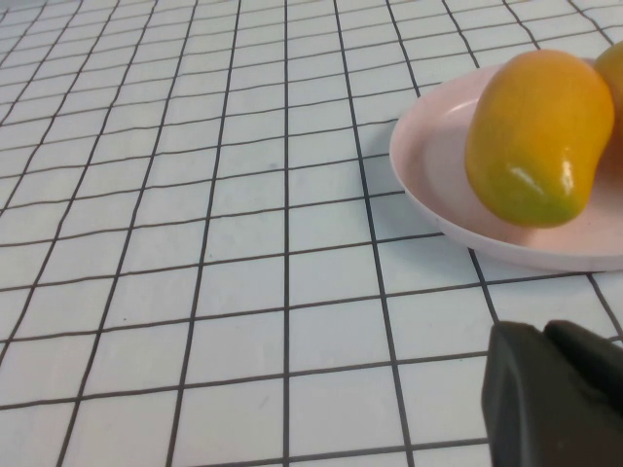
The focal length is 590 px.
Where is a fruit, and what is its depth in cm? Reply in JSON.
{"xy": [543, 117], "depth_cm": 26.8}
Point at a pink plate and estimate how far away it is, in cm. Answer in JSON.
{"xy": [426, 145], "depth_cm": 36.0}
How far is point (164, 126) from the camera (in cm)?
44.7
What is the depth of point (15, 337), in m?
0.308
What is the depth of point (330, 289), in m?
0.292
